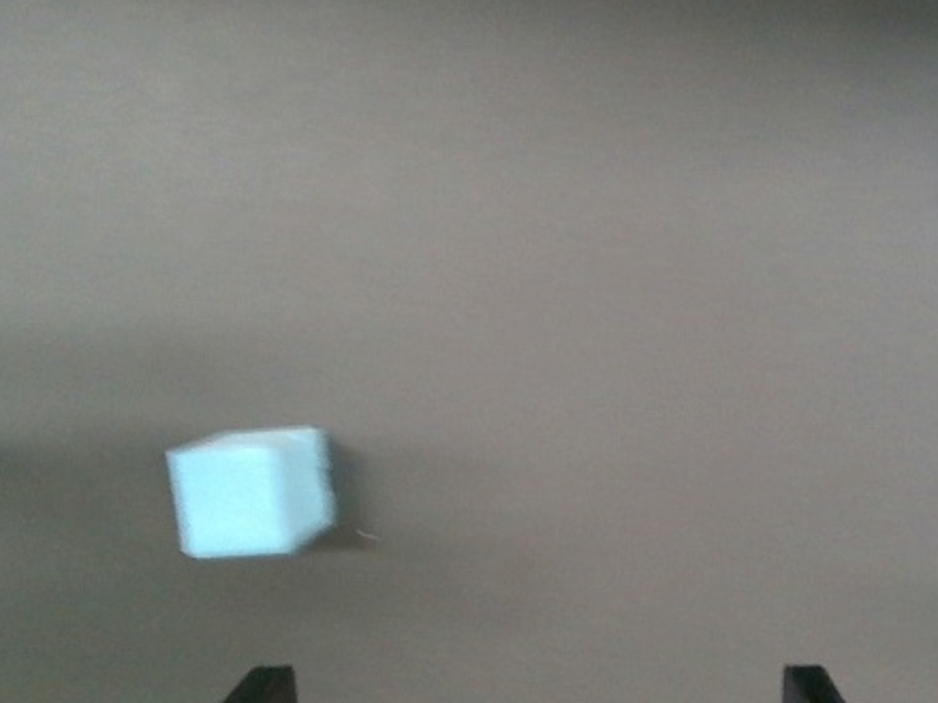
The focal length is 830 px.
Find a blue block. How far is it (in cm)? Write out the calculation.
Position in the image: (253, 490)
Edges: (174, 499), (330, 488)
Size in the image = sqrt((330 - 174)^2 + (499 - 488)^2) = 156 px
Physical size ≈ 8.7 cm
Depth = focal length * physical size / size in the image = 830 * 8.7 / 156 = 46.3 cm
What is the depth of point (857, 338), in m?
0.473
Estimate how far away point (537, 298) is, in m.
0.479
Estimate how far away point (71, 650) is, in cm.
53.4
